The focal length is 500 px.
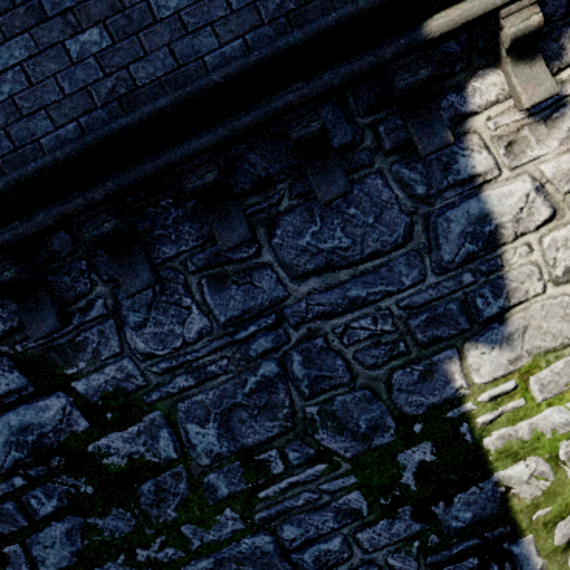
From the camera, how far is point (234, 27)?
12.8 ft

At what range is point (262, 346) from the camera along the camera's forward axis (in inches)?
196

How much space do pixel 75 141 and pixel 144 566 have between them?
14.5 feet

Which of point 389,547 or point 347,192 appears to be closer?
point 347,192

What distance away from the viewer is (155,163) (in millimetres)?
4221

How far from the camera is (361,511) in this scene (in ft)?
17.4

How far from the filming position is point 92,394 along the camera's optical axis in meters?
5.18

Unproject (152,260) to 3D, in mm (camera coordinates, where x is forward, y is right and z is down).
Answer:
(4839, -1240, -238)

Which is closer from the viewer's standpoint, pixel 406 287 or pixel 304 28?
pixel 304 28

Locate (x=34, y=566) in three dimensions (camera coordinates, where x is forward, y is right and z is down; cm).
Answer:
(564, -263, 299)

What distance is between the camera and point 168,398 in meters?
5.15

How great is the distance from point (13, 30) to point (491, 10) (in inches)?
150

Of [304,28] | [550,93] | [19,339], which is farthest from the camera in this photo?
[19,339]

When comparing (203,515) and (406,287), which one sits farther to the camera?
(203,515)

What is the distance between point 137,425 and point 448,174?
13.0 ft

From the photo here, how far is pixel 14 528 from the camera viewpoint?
5563mm

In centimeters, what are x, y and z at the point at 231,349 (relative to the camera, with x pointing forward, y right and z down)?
(500, -51, 63)

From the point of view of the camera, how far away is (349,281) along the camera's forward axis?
478 centimetres

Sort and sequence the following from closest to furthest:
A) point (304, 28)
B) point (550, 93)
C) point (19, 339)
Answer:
1. point (304, 28)
2. point (550, 93)
3. point (19, 339)

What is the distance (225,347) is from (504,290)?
110 inches

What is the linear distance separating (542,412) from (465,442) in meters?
0.85

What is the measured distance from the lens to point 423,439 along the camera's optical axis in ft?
16.7

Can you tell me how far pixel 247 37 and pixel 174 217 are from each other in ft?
5.70
